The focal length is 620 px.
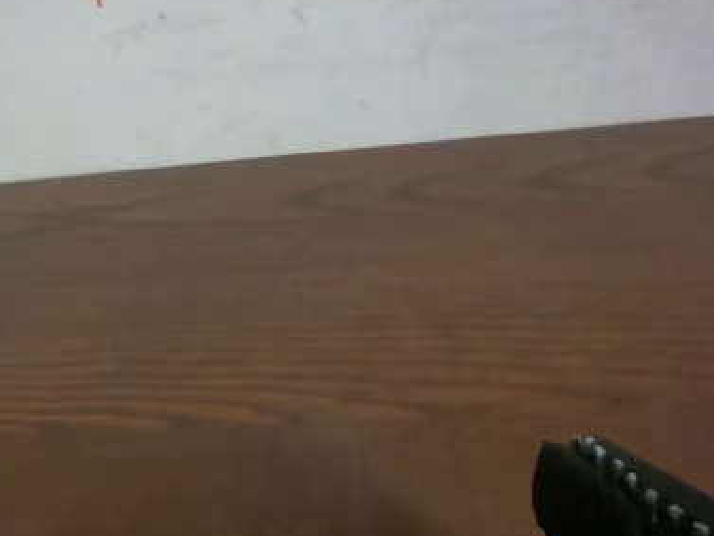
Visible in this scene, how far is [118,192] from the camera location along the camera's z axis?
564 millimetres

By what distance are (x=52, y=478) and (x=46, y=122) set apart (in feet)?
1.337

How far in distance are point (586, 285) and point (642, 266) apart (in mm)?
44

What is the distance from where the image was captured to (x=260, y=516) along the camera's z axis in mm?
274

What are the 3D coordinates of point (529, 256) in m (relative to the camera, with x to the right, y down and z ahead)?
(0.114, -0.008, 0.440)

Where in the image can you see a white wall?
[315, 27]

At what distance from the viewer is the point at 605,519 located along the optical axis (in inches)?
3.24

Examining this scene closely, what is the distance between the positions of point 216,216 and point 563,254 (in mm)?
267

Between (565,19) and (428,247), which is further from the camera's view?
(565,19)

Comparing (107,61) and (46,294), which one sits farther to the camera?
(107,61)

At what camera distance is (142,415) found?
0.325 metres

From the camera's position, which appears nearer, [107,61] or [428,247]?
[428,247]

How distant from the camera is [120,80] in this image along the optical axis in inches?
21.88

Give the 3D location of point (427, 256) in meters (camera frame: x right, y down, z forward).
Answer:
(0.047, -0.008, 0.445)

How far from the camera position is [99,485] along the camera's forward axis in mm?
287

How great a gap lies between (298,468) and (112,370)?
5.41 inches

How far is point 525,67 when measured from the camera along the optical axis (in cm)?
58.5

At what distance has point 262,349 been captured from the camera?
0.368 m
